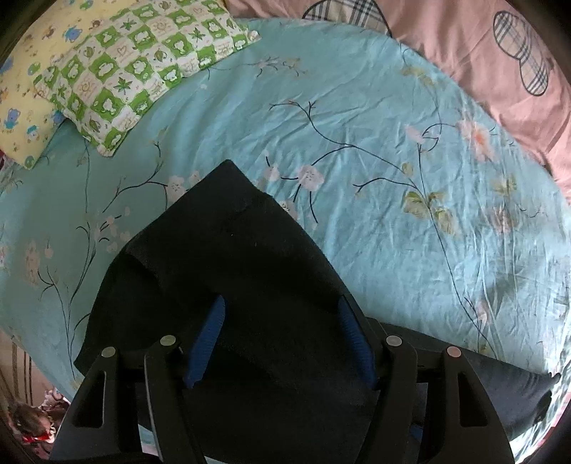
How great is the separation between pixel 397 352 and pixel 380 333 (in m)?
0.01

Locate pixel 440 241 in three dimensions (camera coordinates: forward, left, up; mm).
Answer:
(187, -167, -2)

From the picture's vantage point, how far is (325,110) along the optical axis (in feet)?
0.76

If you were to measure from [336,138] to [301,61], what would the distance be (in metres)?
0.18

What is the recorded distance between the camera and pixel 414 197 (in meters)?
0.20

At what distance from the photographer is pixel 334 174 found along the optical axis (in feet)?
0.68

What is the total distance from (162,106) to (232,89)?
0.10 meters

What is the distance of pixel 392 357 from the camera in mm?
64

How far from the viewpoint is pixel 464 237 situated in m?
0.19

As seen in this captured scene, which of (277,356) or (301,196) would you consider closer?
(277,356)

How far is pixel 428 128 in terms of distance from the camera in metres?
0.24

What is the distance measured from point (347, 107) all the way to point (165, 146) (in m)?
0.23

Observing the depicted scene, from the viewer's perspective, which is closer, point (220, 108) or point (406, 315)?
point (406, 315)

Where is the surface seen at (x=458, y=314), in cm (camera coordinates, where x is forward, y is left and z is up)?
(16.7, -18.8, -7.9)

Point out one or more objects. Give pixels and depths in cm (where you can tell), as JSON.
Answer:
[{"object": "dark pants", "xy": [227, 257], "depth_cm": 14.6}, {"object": "green checked pillow", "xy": [143, 67]}, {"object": "pink blanket", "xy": [482, 54]}, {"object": "blue flowered sheet", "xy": [375, 143], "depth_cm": 21.9}]

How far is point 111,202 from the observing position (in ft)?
0.62

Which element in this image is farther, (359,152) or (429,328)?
(359,152)

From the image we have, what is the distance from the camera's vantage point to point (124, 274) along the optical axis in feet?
0.47
